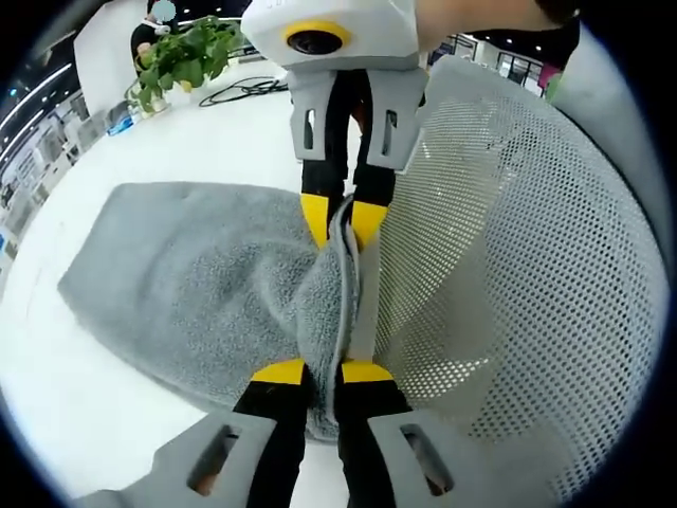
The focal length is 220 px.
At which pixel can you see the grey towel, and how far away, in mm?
(190, 275), 137 mm

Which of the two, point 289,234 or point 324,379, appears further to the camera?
point 289,234

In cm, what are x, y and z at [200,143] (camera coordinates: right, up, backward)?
(-21.5, 18.9, -29.1)

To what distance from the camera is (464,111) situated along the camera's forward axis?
0.161 m

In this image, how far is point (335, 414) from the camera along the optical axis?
87 millimetres

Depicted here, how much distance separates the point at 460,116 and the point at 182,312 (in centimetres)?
29.6

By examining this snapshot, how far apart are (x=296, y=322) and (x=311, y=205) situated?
0.074 m

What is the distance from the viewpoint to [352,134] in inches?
12.30

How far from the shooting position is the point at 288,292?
0.427 feet

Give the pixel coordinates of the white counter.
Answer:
(63, 423)

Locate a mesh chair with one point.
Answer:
(529, 265)

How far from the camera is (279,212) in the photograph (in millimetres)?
174

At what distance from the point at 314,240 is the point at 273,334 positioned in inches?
2.78

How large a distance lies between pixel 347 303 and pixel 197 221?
0.144m

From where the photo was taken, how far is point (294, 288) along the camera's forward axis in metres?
0.132

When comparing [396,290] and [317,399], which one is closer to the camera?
[317,399]

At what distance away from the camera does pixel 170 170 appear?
24.8 centimetres

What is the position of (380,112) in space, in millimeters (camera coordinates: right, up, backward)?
(27, 79, -101)

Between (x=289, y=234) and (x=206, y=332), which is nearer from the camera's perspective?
(x=206, y=332)

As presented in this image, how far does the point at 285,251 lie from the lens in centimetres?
14.7
